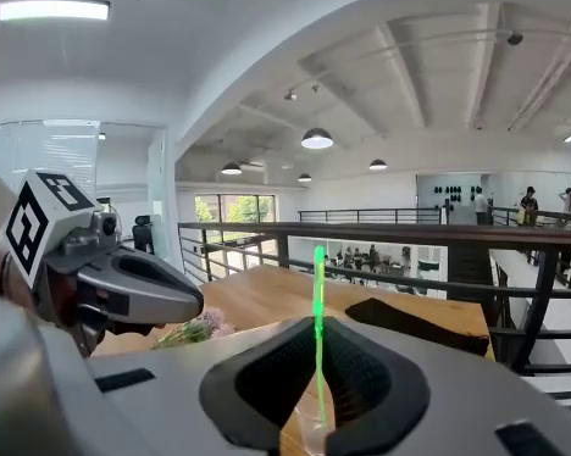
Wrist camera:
### please estimate depth for the surface at (439, 131)
Tell me briefly.
Close to 13.3 ft.

### camera to the surface at (293, 131) distance pls
Tell me briefly.
16.8 ft from the camera.

### Is the surface at (176, 156) farther from the camera than the surface at (242, 316), or is it the other way around? Answer in a sentence.
The surface at (176, 156), it's more distant.

### What's the z-distance of the surface at (373, 184) from the camera? Tell me briefly.
Close to 18.7 ft.

### How far off is the surface at (319, 204) from whoever took this picture? Answer in a sentence.
That's 23.2 ft.

